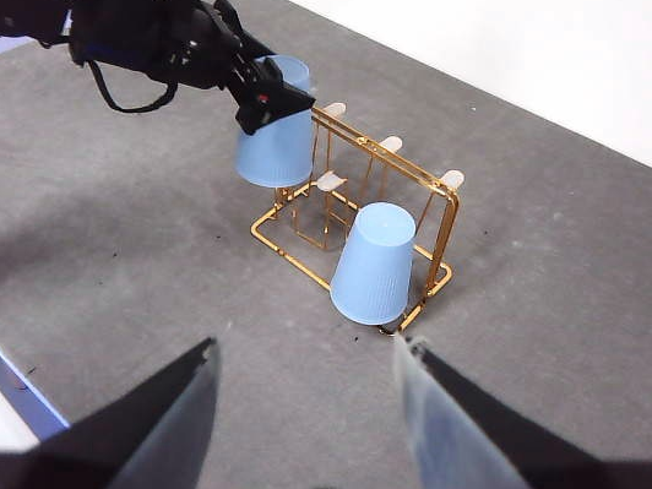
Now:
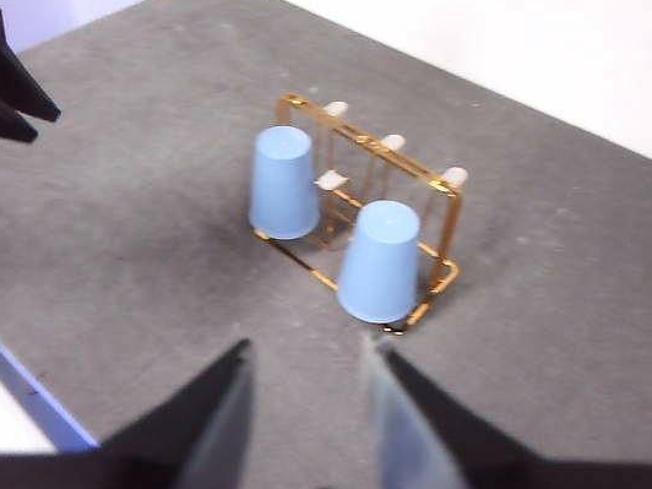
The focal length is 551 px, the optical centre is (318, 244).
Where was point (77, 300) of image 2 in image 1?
[70, 296]
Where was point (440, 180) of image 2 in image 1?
[438, 183]
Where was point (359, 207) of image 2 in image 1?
[356, 209]
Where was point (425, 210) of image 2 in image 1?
[422, 212]
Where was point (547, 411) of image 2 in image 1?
[537, 415]
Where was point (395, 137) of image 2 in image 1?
[393, 139]
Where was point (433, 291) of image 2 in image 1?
[427, 293]
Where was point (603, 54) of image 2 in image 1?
[601, 60]
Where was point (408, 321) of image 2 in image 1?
[402, 323]
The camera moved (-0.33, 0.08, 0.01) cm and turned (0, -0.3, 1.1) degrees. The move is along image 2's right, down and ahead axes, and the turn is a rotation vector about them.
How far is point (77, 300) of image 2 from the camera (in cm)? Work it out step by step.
Match in image 1: (70, 296)
Lens distortion: small
With the camera's turn undone = (70, 296) rotated by (0, 0.3, -1.1) degrees = (75, 301)
Parallax in x = 75 − 77 = -2 px, too small to triangulate
Estimated depth ≈ 60.2 cm
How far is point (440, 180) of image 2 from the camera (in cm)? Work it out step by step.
Match in image 1: (438, 183)
Lens distortion: small
With the camera's turn undone = (438, 183) rotated by (0, 0.3, -1.1) degrees = (440, 181)
Parallax in y = 181 − 180 = 1 px, too small to triangulate
Estimated depth ≈ 50.2 cm
